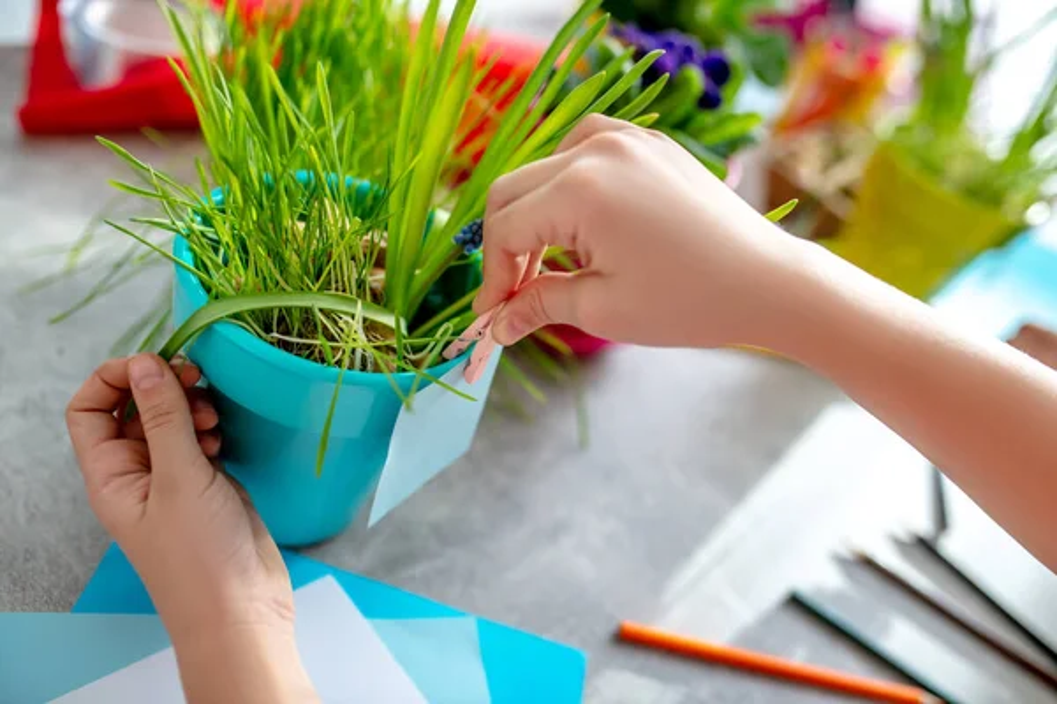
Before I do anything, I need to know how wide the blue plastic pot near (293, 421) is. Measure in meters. Roughly 0.138 m.
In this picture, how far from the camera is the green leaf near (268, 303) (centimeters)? Roughly 60.6 cm.
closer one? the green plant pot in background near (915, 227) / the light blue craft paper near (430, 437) The light blue craft paper.
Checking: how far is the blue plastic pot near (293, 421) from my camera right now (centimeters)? Roughly 61.9 cm.
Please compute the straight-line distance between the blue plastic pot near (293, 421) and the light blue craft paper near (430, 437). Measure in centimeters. Roughly 6.4 cm.
